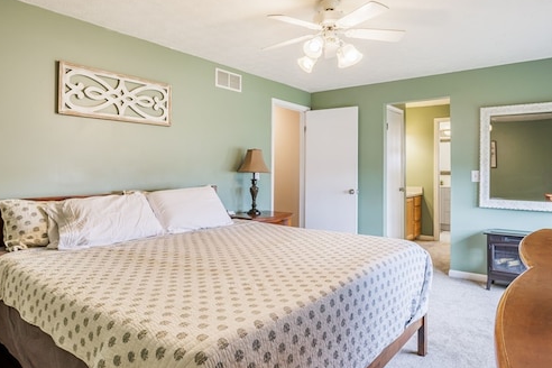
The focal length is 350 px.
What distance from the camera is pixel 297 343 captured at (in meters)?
1.30

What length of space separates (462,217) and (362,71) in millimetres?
2029

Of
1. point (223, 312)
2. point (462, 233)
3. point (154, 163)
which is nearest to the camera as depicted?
point (223, 312)

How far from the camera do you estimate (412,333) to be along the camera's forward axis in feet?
7.48

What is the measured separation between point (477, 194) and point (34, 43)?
4.41 metres

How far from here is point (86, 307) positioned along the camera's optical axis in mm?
1315

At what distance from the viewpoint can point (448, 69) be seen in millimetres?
3960

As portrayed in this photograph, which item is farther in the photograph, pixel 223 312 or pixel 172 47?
pixel 172 47

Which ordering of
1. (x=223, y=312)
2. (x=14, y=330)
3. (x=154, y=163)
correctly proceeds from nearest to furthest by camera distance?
(x=223, y=312) < (x=14, y=330) < (x=154, y=163)

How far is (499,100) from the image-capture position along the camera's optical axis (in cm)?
383

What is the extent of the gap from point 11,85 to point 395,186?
177 inches

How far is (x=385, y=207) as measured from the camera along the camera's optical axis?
4703 millimetres

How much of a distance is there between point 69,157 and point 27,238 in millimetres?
726

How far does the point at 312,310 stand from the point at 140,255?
3.70 feet

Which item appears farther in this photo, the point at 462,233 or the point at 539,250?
the point at 462,233

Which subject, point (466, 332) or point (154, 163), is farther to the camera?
point (154, 163)

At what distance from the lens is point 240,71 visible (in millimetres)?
4081

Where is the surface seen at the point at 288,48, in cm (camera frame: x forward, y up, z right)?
(334, 129, 12)

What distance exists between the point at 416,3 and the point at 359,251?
171 centimetres

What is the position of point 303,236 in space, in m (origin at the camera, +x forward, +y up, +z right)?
(2.60, -0.38, 0.20)

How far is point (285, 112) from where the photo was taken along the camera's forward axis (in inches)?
227

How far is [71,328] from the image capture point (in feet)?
4.35

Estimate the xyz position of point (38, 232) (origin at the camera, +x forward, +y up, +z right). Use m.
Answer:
(2.22, -0.30, -1.49)
